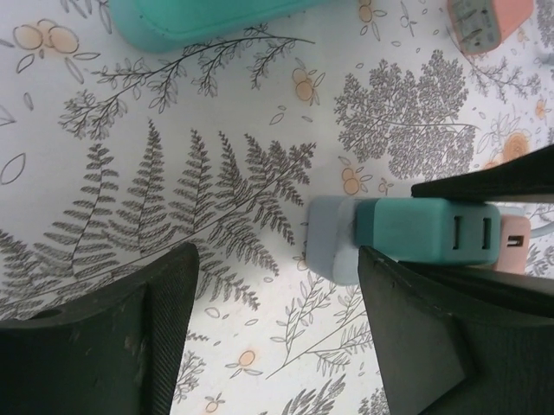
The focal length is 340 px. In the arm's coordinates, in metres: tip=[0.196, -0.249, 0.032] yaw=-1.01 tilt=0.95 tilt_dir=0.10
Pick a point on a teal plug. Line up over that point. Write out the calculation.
Teal plug: at (423, 232)
Spot straight below the gripper: (253, 243)
Gap right in the image ≈ 0.037 m
Gap up in the image ≈ 0.010 m
Image right, in the arm's axes = (cos(yaw), sin(yaw)) = (cos(-1.01), sin(-1.01)) = (0.532, -0.847)
Image up, in the arm's axes = (-sin(yaw), cos(yaw)) = (0.847, 0.532)
Move = gap right × image right + gap up × image up = 0.037 × (0.532, -0.847) + 0.010 × (0.847, 0.532) = (0.028, -0.026) m
New position = tip + move = (0.196, -0.249) + (0.028, -0.026) = (0.224, -0.275) m
Distance to move = √(0.028² + (-0.026)²) = 0.038 m
Lined up to begin with (within 0.02 m)? 0.038 ≥ 0.02, so no
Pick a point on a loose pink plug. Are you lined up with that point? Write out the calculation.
Loose pink plug: at (489, 22)
Spot straight below the gripper: (253, 243)
Gap right in the image ≈ 0.147 m
Gap up in the image ≈ 0.129 m
Image right, in the arm's axes = (cos(yaw), sin(yaw)) = (cos(-1.01), sin(-1.01)) = (0.532, -0.847)
Image up, in the arm's axes = (-sin(yaw), cos(yaw)) = (0.847, 0.532)
Move = gap right × image right + gap up × image up = 0.147 × (0.532, -0.847) + 0.129 × (0.847, 0.532) = (0.187, -0.056) m
New position = tip + move = (0.196, -0.249) + (0.187, -0.056) = (0.383, -0.305) m
Distance to move = √(0.187² + (-0.056)²) = 0.195 m
Lined up (within 0.02 m)? 0.195 ≥ 0.02, so no
